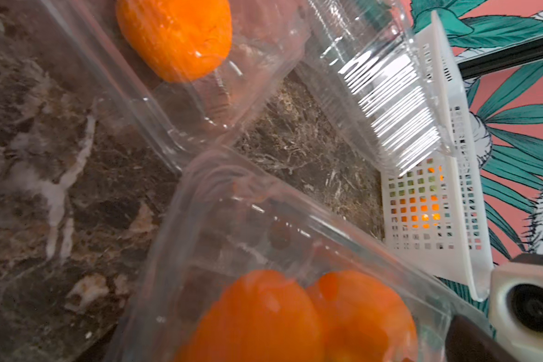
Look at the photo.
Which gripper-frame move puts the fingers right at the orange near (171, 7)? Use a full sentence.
Move 55 millimeters to the left, 80 millimeters up and 94 millimeters forward.
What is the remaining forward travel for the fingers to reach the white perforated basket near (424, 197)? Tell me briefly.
259 millimeters along the approach axis.
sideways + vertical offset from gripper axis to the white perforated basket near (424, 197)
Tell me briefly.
Go 164 millimeters to the right and 128 millimeters down.
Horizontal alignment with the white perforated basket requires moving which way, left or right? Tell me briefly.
Going by the photo, right.
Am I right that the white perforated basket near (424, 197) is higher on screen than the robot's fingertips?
Yes.
